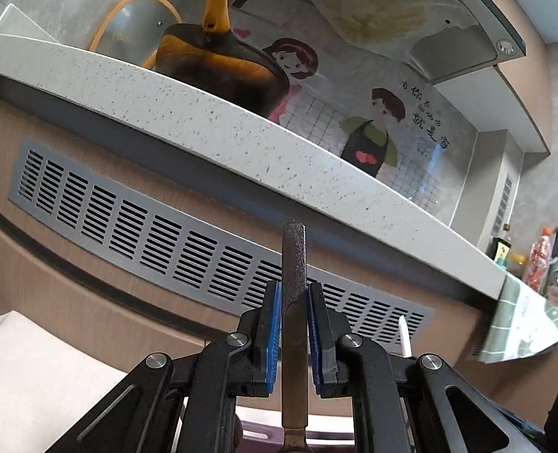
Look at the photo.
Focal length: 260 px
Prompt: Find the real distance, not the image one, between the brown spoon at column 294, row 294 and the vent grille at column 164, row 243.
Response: 16.8 cm

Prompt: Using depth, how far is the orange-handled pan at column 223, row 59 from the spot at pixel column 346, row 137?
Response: 58.3 cm

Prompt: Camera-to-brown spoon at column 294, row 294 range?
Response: 12.1 cm

